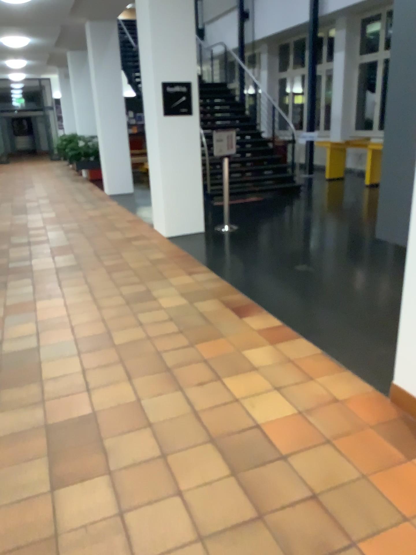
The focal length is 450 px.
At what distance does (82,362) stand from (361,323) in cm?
204

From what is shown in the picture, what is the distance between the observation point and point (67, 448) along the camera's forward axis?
220 centimetres

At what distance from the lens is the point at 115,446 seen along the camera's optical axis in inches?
86.9

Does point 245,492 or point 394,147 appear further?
point 394,147

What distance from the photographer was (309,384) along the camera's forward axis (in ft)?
8.68

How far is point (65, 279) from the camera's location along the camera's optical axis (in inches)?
182

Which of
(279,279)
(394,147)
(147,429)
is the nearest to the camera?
(394,147)

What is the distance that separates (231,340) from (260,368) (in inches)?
17.3

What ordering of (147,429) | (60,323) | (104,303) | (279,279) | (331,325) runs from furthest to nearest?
(279,279) → (104,303) → (60,323) → (331,325) → (147,429)

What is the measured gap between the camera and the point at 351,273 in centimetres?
444

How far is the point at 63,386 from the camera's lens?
108 inches

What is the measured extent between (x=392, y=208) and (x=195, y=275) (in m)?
2.59

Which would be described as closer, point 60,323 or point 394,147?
point 394,147

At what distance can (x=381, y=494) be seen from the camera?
6.05 feet

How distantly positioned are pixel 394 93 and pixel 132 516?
219cm

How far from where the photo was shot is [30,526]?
70.1 inches

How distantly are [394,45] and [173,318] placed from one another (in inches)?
94.1

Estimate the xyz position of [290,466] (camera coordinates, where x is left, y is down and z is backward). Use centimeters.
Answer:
(-37, 87, -202)

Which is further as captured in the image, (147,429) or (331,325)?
(331,325)

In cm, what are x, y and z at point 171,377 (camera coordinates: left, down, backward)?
(22, 65, -280)

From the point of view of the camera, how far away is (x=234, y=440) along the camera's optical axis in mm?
2211

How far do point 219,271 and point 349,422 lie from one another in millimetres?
2638

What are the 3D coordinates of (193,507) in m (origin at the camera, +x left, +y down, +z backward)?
(0.06, 0.96, -1.83)
